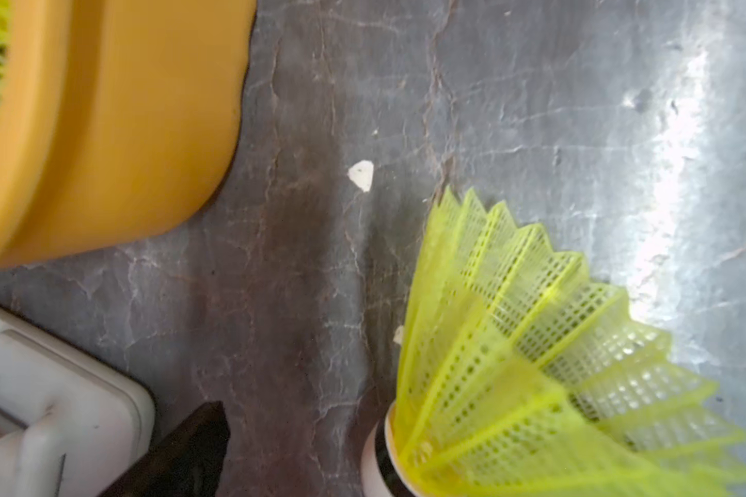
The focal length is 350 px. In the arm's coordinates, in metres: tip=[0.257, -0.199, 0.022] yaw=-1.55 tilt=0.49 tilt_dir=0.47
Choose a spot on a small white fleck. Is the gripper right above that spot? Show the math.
Small white fleck: pixel (362, 174)
Going straight down, the gripper lands at: (391, 416)
Offset right in the image ≈ -0.012 m
Offset up in the image ≈ 0.063 m
Image right, in the arm's axes = (cos(yaw), sin(yaw)) = (cos(-1.55), sin(-1.55)) = (0.021, -1.000)
Image up, in the arm's axes = (-sin(yaw), cos(yaw)) = (1.000, 0.021)
Move = offset right × image right + offset up × image up = -0.012 × (0.021, -1.000) + 0.063 × (1.000, 0.021) = (0.063, 0.013) m
Target = tip + move = (0.257, -0.199) + (0.063, 0.013) = (0.320, -0.186) m
Length of the move = √(0.063² + 0.013²) = 0.064 m
Lined up (within 0.02 m)? 0.064 ≥ 0.02, so no
